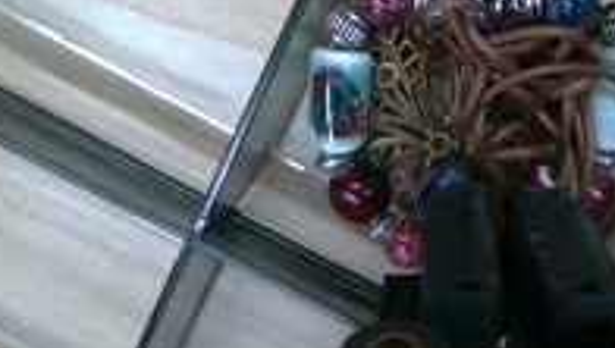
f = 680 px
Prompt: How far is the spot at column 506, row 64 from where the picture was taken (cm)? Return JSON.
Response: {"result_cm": 8.8}

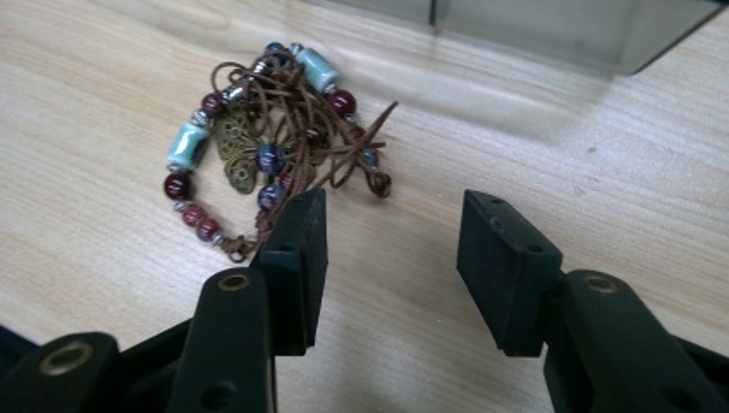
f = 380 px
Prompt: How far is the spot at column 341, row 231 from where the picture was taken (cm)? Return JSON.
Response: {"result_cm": 12.6}

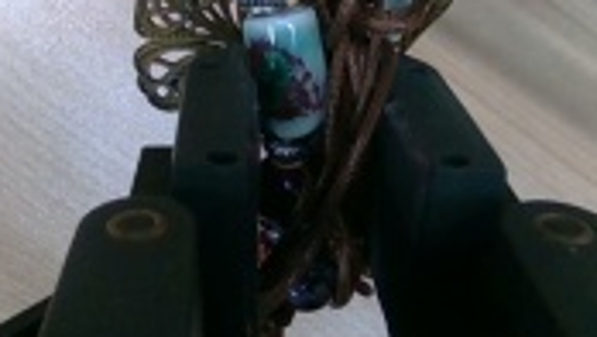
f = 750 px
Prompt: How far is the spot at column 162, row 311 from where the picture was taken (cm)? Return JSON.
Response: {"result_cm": 6.2}

